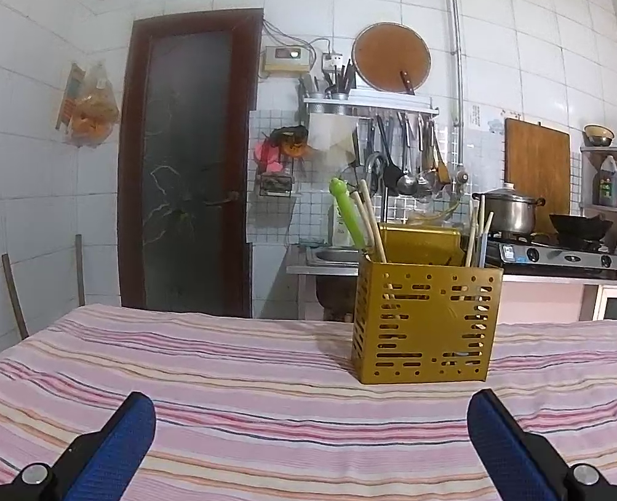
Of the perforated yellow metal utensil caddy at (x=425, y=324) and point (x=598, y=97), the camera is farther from point (x=598, y=97).
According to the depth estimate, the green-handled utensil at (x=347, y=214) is 1.3ft from the camera.
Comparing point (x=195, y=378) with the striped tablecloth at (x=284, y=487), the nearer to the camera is the striped tablecloth at (x=284, y=487).
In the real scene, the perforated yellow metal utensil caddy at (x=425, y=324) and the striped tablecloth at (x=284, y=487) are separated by 0.7ft, point to point.
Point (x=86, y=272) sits 5.5ft from the camera.
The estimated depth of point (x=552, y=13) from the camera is 5.2ft.
